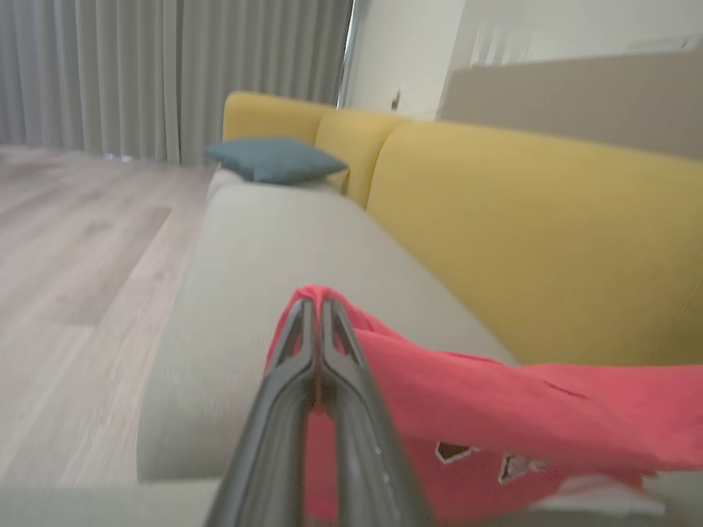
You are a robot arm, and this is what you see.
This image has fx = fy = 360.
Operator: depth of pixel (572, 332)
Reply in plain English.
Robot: Looks like 56.3 centimetres.
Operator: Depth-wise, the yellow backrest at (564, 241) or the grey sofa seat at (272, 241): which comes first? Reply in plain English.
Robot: The yellow backrest is closer to the camera.
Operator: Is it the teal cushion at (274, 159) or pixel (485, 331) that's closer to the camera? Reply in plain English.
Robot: The closer one is pixel (485, 331).
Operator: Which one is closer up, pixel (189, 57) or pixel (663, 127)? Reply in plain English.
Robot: Pixel (663, 127) is closest.
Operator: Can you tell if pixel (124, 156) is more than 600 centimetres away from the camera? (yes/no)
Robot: No.
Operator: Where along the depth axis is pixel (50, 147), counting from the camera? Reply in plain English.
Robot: Depth: 284.4 centimetres.
